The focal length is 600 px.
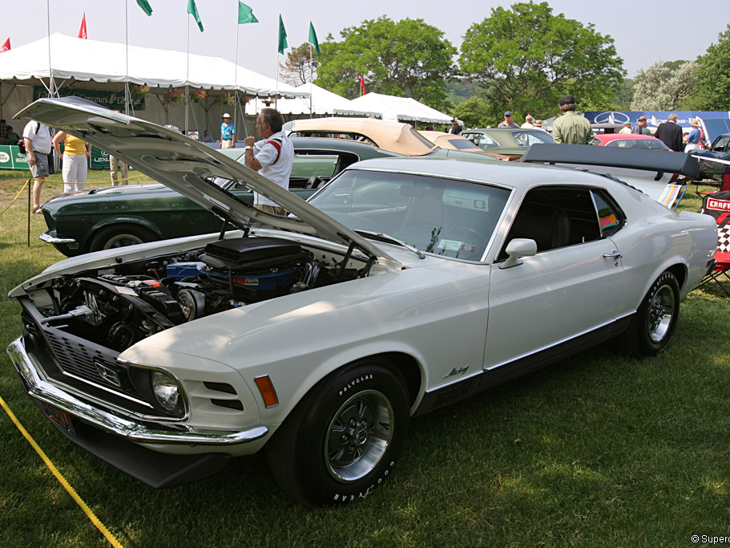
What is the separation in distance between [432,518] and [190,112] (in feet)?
82.4

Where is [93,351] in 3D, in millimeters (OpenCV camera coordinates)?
(-1161, 332, 2535)

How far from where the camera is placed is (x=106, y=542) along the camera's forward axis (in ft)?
8.10

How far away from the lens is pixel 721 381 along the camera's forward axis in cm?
428

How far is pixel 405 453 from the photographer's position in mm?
3172

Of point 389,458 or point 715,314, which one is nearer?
point 389,458

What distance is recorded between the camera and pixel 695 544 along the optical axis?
8.61ft

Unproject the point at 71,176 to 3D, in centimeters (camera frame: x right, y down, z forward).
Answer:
(-445, -147, 901)

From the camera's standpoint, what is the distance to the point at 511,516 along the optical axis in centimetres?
273

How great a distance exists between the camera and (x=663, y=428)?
3.57 meters

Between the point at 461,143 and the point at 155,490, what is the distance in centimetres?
1148

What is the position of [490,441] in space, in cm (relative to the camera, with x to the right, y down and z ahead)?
(70, 94, 333)

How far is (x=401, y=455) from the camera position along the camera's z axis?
3.16 metres

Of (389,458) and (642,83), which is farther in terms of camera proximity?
(642,83)

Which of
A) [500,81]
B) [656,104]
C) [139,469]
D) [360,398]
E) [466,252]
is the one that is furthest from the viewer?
[656,104]

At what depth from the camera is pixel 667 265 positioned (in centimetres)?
447

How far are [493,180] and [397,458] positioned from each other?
1.76m

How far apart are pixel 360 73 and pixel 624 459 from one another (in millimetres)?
53770

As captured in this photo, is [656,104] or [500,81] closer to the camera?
[500,81]

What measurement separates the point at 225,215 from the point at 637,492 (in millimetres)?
2811

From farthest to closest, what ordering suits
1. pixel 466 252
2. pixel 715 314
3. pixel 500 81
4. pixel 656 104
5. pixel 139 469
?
1. pixel 656 104
2. pixel 500 81
3. pixel 715 314
4. pixel 466 252
5. pixel 139 469

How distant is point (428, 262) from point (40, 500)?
220 cm

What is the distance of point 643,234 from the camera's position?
4287mm
